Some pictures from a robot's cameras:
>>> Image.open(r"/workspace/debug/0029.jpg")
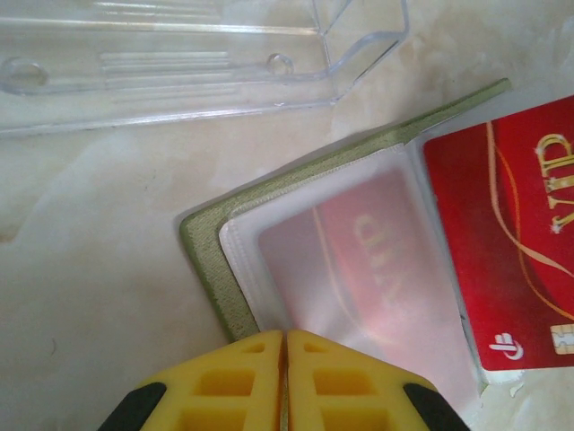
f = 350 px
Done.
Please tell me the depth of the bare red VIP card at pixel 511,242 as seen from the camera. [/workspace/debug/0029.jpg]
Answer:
10.8 cm
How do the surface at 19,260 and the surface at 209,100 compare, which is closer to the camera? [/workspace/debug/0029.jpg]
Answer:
the surface at 19,260
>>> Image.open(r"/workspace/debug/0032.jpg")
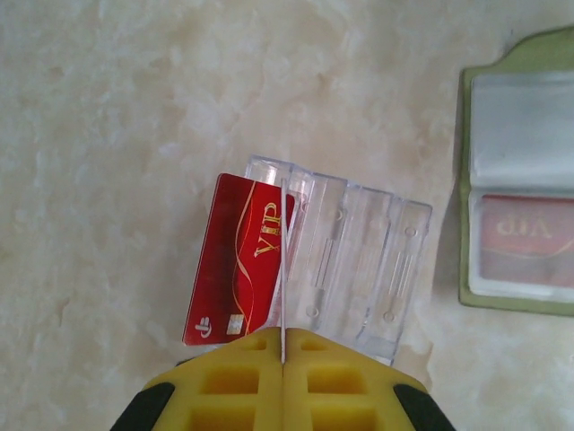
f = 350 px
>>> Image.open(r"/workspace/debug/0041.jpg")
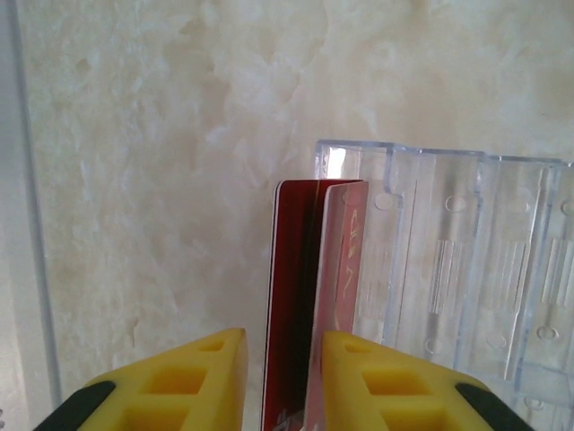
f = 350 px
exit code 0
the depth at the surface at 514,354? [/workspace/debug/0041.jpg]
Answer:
17.7 cm
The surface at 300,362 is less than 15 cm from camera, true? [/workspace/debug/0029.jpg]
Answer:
yes
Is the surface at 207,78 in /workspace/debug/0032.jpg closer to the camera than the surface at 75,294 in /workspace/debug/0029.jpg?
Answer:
no
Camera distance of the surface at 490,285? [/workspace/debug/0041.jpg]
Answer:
17.8 cm
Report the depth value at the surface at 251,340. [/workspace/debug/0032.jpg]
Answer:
8.2 cm
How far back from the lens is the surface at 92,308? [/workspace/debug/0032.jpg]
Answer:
31.9 cm
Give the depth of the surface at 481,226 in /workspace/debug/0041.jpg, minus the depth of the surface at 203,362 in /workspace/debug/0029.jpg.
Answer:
10.5 cm
